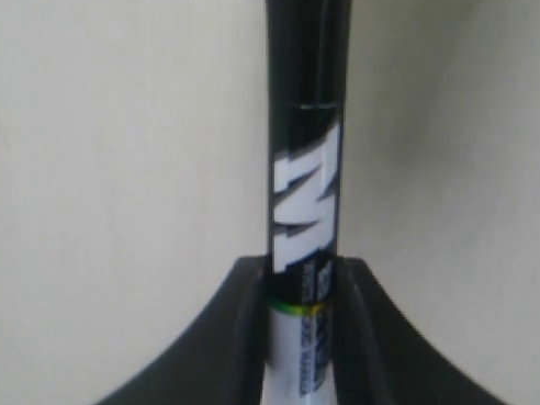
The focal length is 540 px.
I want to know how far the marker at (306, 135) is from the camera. 82 millimetres
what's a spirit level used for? it's used to check whether a surface is level or plumb.
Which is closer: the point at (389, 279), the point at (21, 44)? The point at (389, 279)
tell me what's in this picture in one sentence a mostly black and white marker-like object sits between two dark gripper fingers, with a blurry pale surface behind it.
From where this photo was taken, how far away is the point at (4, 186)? 196 millimetres
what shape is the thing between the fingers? a long, thin cylinder
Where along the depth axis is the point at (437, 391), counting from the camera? 71 millimetres
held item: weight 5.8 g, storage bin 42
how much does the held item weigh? 5.8 g
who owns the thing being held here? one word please unknown
